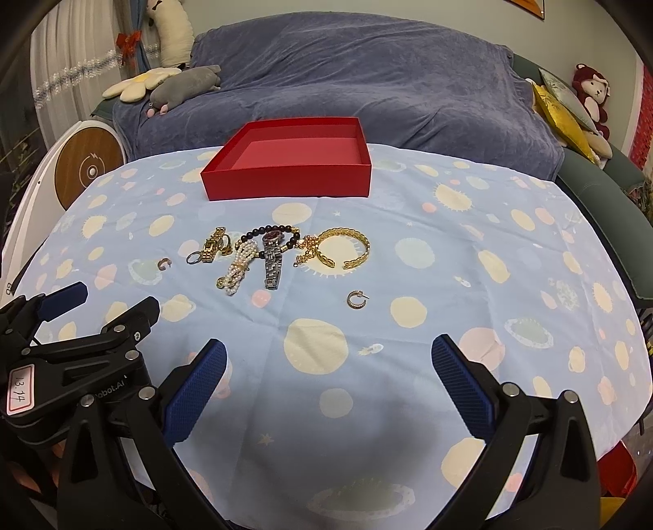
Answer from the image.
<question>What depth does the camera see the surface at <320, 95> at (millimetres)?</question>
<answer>810</answer>
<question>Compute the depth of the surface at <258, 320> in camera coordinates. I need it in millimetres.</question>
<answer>213</answer>
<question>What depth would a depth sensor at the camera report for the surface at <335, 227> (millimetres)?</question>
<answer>293</answer>
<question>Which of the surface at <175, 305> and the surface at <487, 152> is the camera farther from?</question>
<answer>surface at <487, 152></answer>
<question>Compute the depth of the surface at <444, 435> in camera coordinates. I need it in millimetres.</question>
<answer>141</answer>
